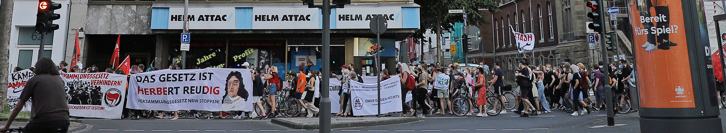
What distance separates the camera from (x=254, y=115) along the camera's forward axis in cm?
1470

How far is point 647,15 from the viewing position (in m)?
7.45

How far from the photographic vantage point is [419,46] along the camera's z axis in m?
63.2

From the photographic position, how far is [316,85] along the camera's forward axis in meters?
14.9

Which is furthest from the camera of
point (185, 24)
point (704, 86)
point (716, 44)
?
point (716, 44)

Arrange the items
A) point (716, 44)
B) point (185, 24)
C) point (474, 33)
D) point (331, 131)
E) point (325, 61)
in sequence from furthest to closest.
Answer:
point (474, 33), point (716, 44), point (185, 24), point (331, 131), point (325, 61)

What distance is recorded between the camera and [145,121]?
13.8 m

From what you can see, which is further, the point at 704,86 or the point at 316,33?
the point at 316,33

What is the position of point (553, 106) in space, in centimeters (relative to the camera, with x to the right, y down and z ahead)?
(577, 121, 1732)

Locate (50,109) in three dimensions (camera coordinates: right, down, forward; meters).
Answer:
(-2.57, 0.36, 4.70)

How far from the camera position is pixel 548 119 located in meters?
13.4

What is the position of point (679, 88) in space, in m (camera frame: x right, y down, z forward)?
(4.03, 0.28, 7.28)

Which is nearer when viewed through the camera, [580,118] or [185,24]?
[580,118]

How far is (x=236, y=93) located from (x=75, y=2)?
1213 cm

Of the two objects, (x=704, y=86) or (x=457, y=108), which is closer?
(x=704, y=86)

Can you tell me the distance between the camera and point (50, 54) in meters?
22.7

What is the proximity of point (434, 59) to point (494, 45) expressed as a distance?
9614 millimetres

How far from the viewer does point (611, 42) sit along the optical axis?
17717 mm

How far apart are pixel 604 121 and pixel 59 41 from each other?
2014cm

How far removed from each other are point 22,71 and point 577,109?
14.7m

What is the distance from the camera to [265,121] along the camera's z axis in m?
13.9

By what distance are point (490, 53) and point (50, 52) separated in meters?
42.9

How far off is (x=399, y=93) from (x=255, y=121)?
12.8 feet
